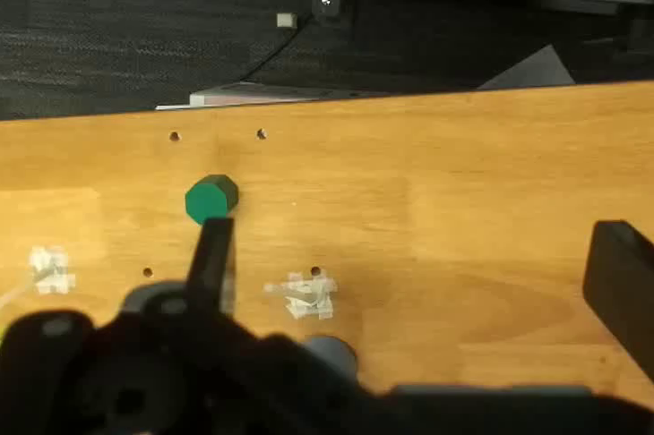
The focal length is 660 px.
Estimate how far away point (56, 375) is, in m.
0.096
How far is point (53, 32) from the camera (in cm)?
138.8
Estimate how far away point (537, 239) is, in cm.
54.8
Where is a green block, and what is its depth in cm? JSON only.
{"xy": [213, 195], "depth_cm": 55.2}
